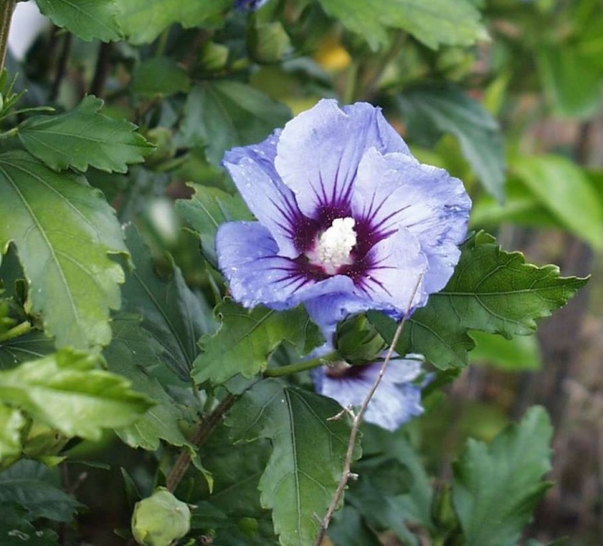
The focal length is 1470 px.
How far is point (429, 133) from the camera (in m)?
0.721
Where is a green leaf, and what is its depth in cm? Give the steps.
Location: (481, 304)
Edges: (387, 339), (585, 280)
Apparent size = sqrt((585 - 387)^2 + (339 - 280)^2) = 207 px
Physical size: about 6.6 cm
Distance from the camera = focal length * physical size / apparent size = 1470 * 6.6 / 207 = 46.9 cm
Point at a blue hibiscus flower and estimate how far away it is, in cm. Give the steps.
Location: (340, 219)
Edges: (224, 224), (467, 221)
Apparent size = sqrt((467 - 224)^2 + (224 - 221)^2) = 243 px
Physical size: about 7.8 cm
Distance from the camera = focal length * physical size / apparent size = 1470 * 7.8 / 243 = 47.2 cm
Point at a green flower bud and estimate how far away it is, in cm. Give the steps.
Location: (160, 519)
Edges: (133, 534), (186, 504)
Apparent size = sqrt((186 - 133)^2 + (534 - 504)^2) = 61 px
Physical size: about 1.9 cm
Distance from the camera = focal length * physical size / apparent size = 1470 * 1.9 / 61 = 45.8 cm
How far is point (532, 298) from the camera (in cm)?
46.3
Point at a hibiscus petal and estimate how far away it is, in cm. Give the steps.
Location: (415, 209)
Edges: (365, 155), (457, 260)
Apparent size = sqrt((457 - 365)^2 + (260 - 155)^2) = 140 px
Physical size: about 4.5 cm
Distance from the camera = focal length * physical size / apparent size = 1470 * 4.5 / 140 = 47.2 cm
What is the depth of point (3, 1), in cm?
45.7
